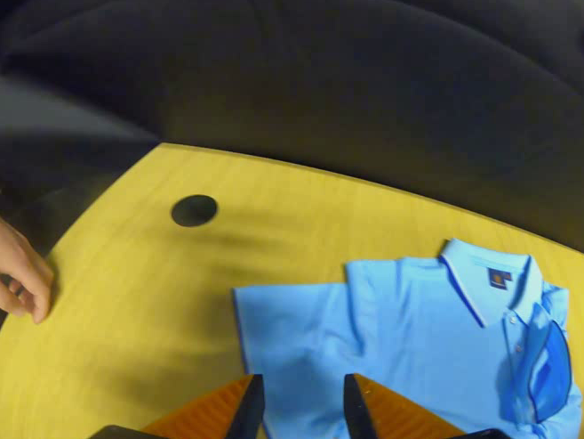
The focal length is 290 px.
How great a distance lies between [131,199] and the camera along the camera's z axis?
328 millimetres

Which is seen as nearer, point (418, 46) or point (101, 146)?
point (418, 46)

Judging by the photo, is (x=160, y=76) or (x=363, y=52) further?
(x=160, y=76)

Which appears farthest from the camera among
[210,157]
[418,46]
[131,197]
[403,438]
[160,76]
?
[210,157]

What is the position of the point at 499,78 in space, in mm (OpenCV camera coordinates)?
(170, -146, 168)

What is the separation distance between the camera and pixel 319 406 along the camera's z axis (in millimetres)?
167

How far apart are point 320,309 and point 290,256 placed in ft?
0.239

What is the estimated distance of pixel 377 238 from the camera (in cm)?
31.6

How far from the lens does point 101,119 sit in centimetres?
31.6

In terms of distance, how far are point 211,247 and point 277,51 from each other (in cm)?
22.1

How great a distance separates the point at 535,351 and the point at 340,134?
34.0cm

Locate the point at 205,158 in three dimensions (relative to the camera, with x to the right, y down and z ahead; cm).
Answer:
(-12.5, -10.1, 39.7)

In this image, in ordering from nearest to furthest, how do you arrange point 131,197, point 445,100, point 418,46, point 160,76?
point 418,46 → point 445,100 → point 160,76 → point 131,197

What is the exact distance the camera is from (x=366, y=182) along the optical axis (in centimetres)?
39.0

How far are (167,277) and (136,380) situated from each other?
0.375 ft

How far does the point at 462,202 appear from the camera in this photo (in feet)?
1.164

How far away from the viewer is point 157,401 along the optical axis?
0.162m

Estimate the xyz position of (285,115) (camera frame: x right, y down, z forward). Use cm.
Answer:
(-0.9, -12.9, 29.5)

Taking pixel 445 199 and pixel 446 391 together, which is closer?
pixel 446 391

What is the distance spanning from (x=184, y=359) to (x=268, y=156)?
1.002 ft

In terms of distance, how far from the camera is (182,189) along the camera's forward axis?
1.136ft

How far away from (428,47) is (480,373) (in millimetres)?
327

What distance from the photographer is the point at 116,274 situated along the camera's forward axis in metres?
0.245
